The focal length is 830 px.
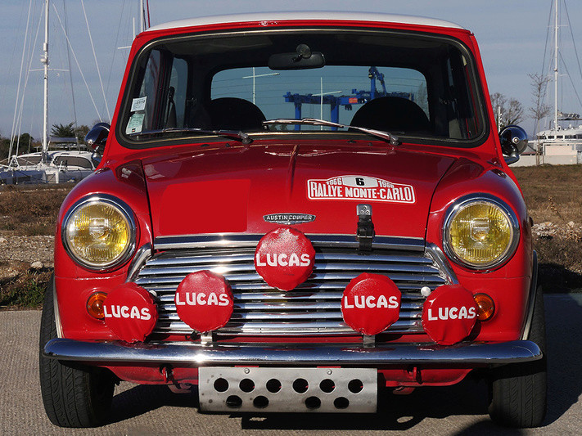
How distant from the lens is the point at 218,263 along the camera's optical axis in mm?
3009

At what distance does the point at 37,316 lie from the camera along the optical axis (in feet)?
20.3

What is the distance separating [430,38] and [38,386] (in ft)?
9.05

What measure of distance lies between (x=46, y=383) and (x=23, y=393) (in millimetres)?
920

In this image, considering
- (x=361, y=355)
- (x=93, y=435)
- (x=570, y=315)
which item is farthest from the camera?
(x=570, y=315)

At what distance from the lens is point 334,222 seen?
3.04 metres

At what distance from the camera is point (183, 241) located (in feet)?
9.97

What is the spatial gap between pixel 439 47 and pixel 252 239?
1978 mm

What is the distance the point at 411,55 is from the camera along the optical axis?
14.7 feet

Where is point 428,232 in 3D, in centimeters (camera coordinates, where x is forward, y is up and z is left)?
(306, -5, -51)

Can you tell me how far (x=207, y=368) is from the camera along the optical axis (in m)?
2.93

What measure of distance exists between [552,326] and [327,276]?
3568 mm

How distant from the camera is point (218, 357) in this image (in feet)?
9.33

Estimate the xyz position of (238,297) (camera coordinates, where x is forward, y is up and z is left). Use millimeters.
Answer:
(2982, -286, 189)

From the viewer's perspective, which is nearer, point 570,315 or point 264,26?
point 264,26

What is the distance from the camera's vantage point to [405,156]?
12.0 ft

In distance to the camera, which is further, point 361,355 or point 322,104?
point 322,104

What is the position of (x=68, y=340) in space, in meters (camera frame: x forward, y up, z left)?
(3.07, -0.46, 0.83)

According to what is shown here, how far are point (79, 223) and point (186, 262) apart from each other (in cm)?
45

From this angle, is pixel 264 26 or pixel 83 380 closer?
pixel 83 380

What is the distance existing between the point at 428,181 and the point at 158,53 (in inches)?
75.6

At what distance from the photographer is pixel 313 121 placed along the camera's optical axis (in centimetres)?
411

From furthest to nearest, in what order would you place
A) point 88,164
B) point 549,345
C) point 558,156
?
point 558,156, point 88,164, point 549,345
